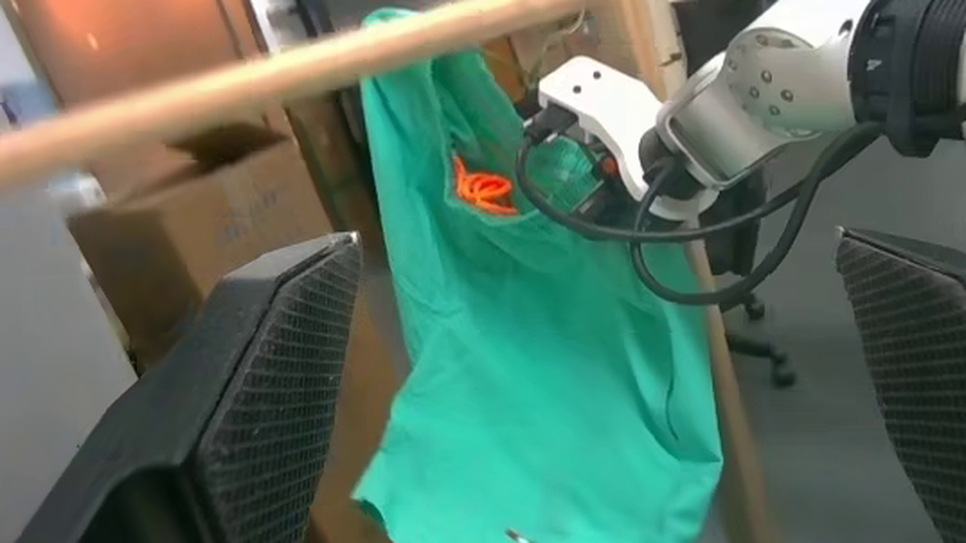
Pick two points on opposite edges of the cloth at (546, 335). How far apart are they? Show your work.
Physical size ≈ 20.3 cm
Edge pixels: (404, 333), (703, 339)
Apparent size = √((703 − 404)² + (339 − 333)²) = 299 px
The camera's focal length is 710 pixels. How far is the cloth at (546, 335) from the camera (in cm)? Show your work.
Depth = focal length × physical size / apparent size = 710 × 20.3 / 299 = 48.2 cm
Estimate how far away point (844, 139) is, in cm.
29.5
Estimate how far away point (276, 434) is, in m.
0.07
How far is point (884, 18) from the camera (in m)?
0.28
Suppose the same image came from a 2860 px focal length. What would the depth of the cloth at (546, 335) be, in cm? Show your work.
Depth = focal length × physical size / apparent size = 2860 × 20.3 / 299 = 194.2 cm
